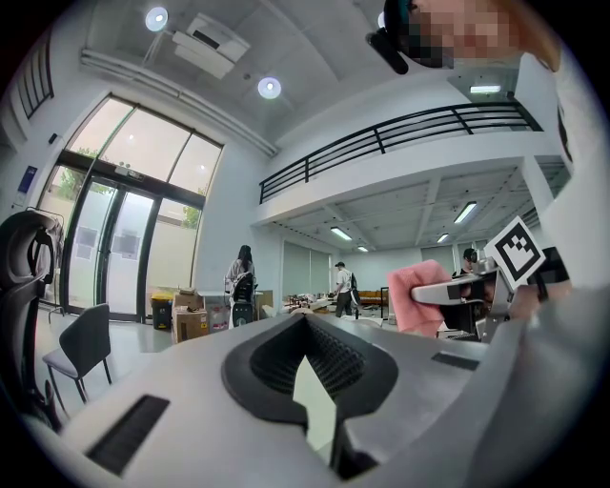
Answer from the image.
### What distance separates the spot at pixel [303, 145] from the camera (feet)?
11.1 ft

### Estimate depth: the spot at pixel [204, 136]. Answer in feet.
9.4 ft

### What's the distance from my viewpoint to the spot at pixel [185, 249] (feet)?
8.2 ft

### Camera distance of the spot at pixel [178, 250] (feet)?
7.8 ft

### Give me the range from the camera to the spot at pixel [335, 194]. Answer in feet.
7.5 ft

### what is distance of the spot at pixel [353, 125] to the camera
Answer in feet.
8.3 ft

### If I'm looking through this camera, how far away is the spot at pixel [372, 140] (feet)?
7.2 ft

